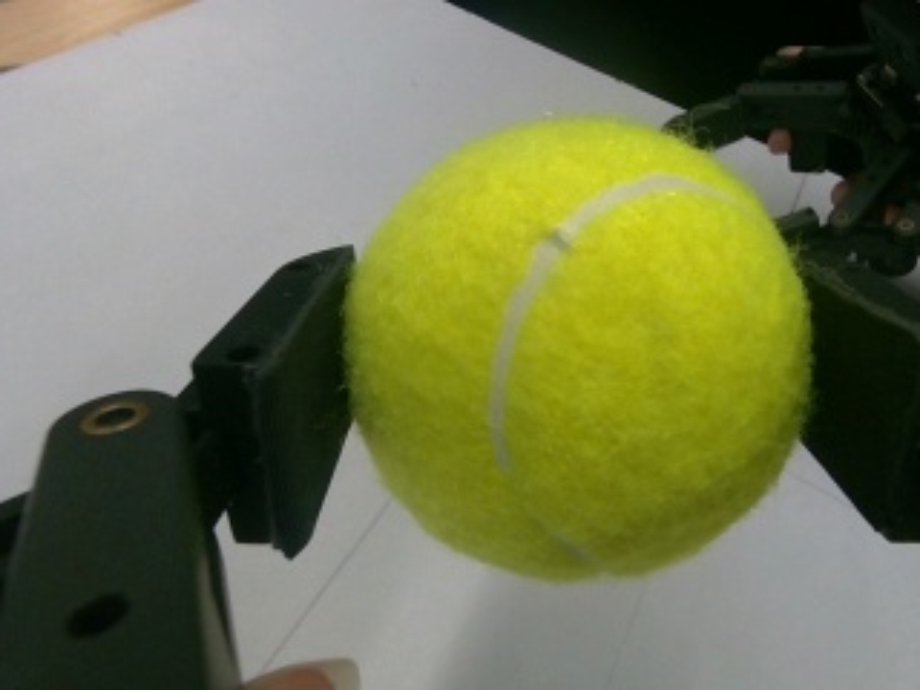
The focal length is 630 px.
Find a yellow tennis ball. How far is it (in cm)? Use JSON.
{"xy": [579, 346], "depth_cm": 7.7}
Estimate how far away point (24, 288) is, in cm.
24.2
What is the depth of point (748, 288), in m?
0.082
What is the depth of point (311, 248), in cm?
28.6
